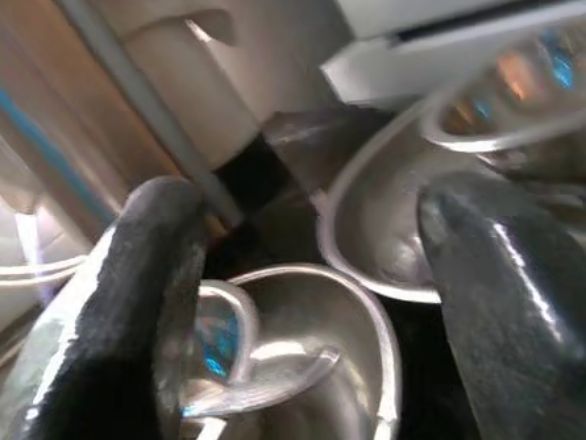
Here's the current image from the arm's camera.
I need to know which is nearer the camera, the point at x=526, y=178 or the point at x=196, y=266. the point at x=196, y=266
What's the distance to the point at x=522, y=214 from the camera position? 75 mm
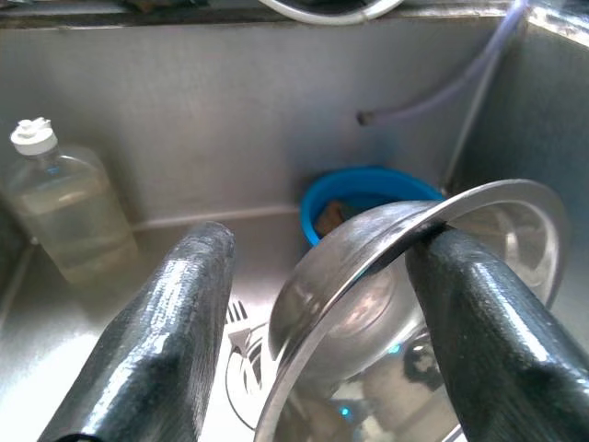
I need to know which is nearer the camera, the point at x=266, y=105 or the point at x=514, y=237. the point at x=514, y=237
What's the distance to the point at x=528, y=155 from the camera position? 344 mm
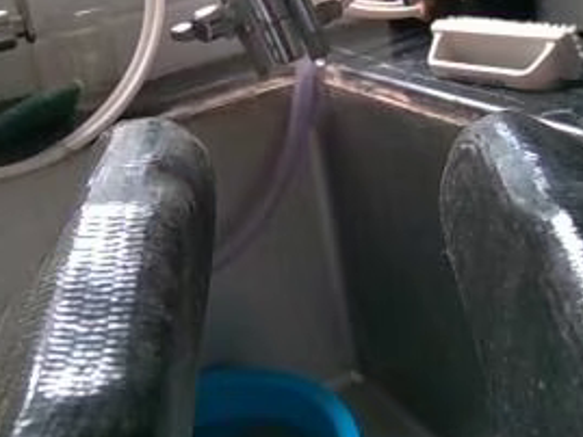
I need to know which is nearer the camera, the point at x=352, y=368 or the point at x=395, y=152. the point at x=395, y=152
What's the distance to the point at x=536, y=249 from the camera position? 77 mm
